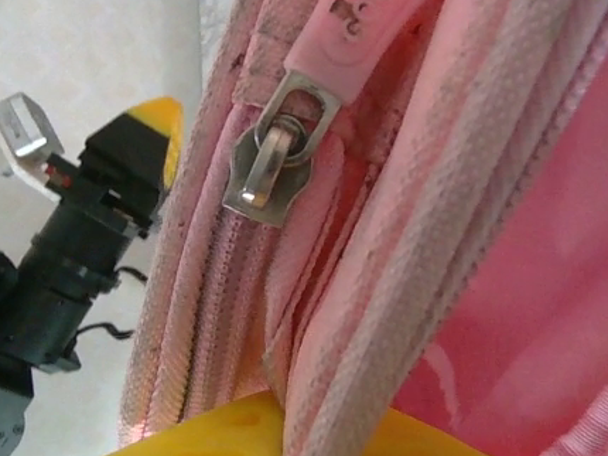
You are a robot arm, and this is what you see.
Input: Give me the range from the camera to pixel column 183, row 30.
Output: It's 28.7 in away.
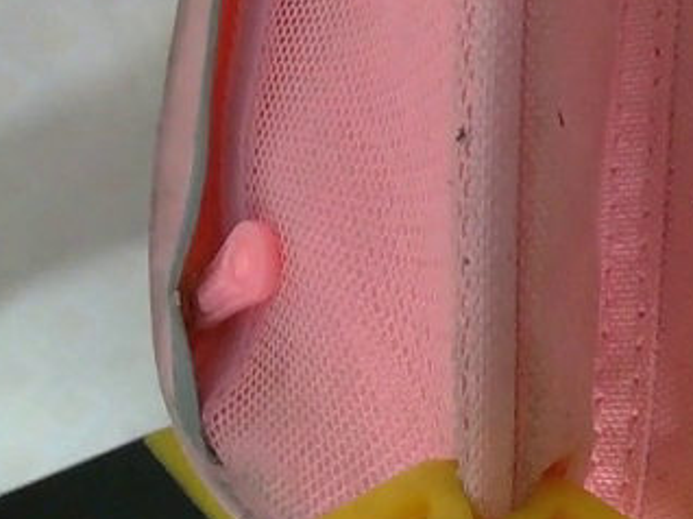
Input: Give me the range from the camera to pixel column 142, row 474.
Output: It's 7.1 in away.
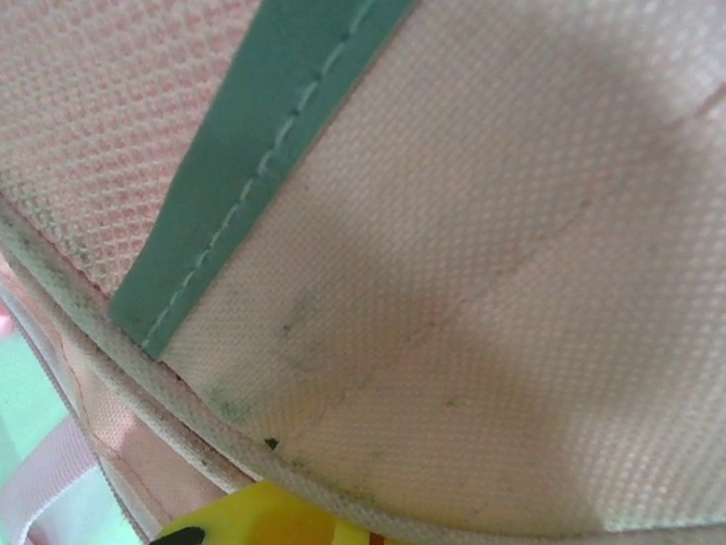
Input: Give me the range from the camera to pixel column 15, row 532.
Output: It's 7.5 in away.
